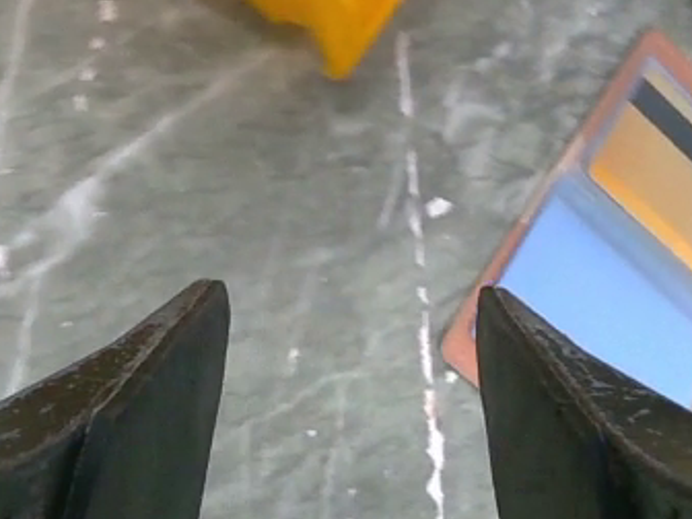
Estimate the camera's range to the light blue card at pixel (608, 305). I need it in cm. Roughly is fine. 30
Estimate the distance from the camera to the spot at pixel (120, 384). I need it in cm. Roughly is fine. 10
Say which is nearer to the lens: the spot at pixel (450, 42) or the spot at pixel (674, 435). spot at pixel (674, 435)
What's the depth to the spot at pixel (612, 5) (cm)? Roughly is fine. 32
